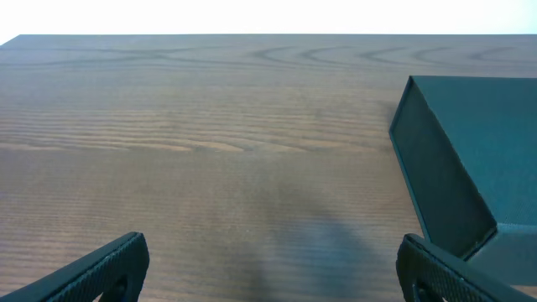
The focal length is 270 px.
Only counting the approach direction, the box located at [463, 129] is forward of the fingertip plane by 14 cm.
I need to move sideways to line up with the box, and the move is 16 cm to the right.
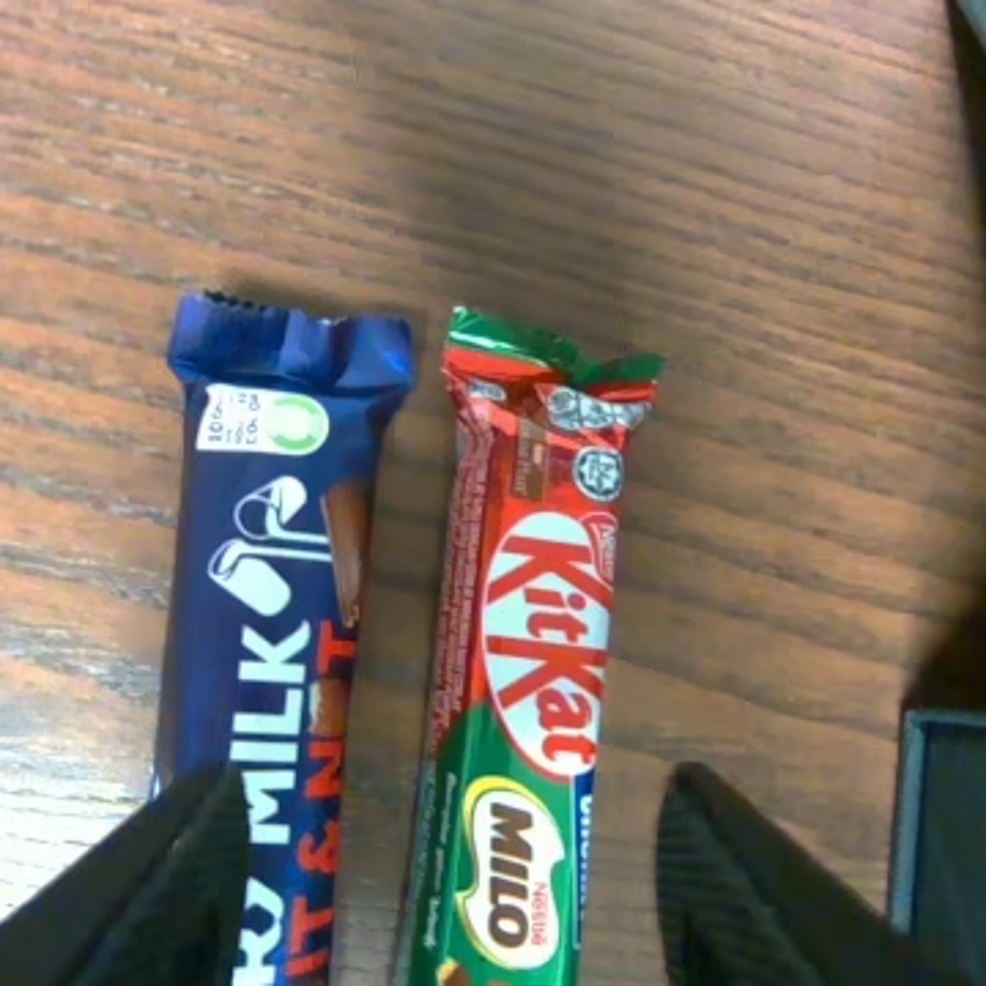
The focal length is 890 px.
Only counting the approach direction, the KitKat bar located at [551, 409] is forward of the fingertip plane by 7 cm.
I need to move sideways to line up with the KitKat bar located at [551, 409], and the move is 2 cm to the right.
